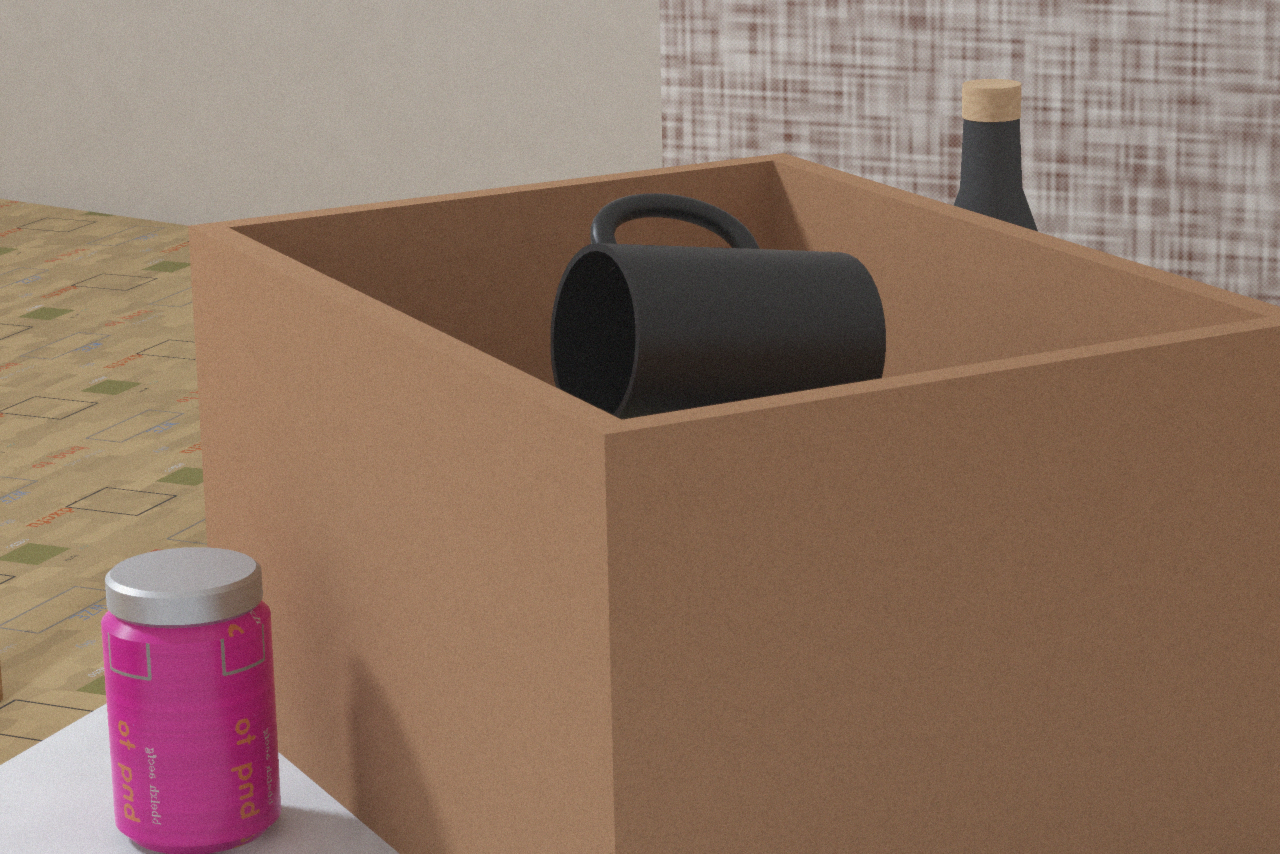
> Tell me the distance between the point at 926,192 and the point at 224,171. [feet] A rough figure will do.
About 13 feet apart.
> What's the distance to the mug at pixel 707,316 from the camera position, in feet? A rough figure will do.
Somewhere near 4 feet.
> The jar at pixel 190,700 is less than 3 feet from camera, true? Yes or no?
No.
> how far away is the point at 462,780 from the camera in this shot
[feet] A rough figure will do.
4 feet or so.
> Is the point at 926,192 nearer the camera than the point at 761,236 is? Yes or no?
No.
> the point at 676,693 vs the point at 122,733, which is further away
The point at 122,733 is more distant.
